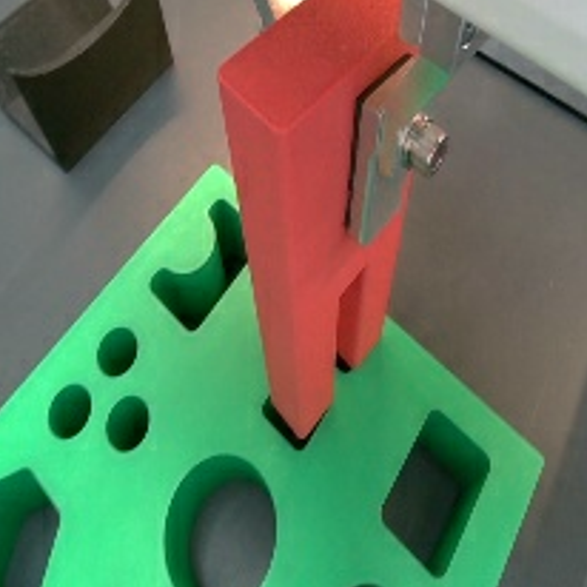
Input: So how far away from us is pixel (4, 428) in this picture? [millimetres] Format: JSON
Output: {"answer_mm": 231}
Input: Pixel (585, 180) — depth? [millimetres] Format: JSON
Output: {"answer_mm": 336}
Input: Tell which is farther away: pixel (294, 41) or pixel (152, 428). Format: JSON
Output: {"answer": "pixel (152, 428)"}
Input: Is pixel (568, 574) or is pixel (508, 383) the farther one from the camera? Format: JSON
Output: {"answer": "pixel (508, 383)"}
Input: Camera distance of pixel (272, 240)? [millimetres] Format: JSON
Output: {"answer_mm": 131}
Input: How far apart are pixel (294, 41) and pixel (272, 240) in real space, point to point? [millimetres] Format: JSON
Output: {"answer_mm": 42}
